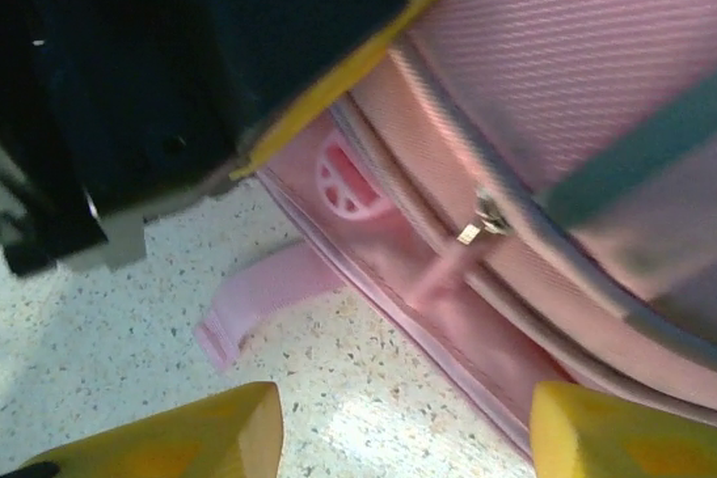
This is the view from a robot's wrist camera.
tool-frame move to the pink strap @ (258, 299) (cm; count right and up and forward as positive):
(-6, -6, 12)
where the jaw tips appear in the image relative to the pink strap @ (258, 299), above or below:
below
